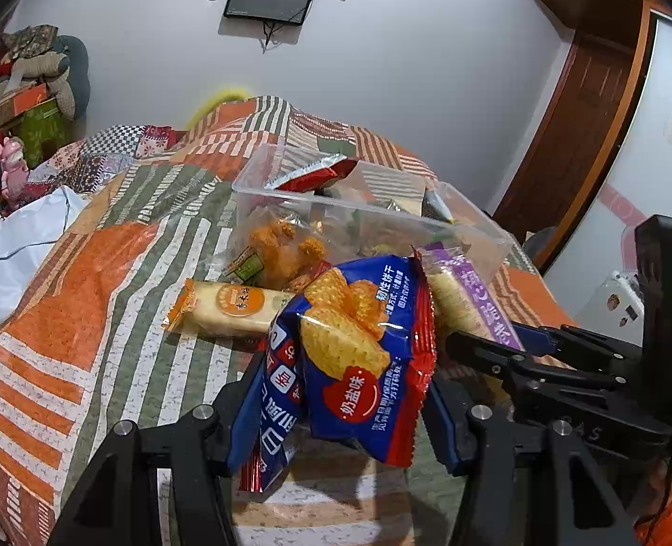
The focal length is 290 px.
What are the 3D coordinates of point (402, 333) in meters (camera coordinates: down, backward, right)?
(0.019, -0.091, 0.021)

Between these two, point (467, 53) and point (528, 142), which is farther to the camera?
point (528, 142)

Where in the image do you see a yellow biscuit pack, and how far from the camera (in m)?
[230, 307], 0.166 m

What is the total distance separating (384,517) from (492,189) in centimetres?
254.3

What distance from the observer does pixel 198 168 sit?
1.095 ft

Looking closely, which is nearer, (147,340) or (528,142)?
(147,340)

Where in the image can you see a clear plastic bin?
(475, 240)

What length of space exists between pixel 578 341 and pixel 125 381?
284 mm

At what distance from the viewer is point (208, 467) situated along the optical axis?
0.053m

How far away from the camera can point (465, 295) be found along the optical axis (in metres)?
0.164

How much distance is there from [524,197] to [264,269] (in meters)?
2.327

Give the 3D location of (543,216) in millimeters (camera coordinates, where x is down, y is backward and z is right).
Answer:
(-423, -1688, 1509)

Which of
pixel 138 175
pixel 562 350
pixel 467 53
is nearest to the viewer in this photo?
pixel 562 350

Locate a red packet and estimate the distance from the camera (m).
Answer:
(320,175), 0.259 m

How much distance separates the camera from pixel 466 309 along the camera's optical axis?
0.160m

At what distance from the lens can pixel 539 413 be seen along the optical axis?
0.275ft

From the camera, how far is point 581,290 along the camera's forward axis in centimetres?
96.4

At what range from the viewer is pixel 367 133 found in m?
0.789

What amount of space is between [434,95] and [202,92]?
4.406 feet

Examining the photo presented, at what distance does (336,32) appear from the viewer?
112.1 centimetres

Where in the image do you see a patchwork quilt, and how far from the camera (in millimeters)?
(107, 279), 181 millimeters
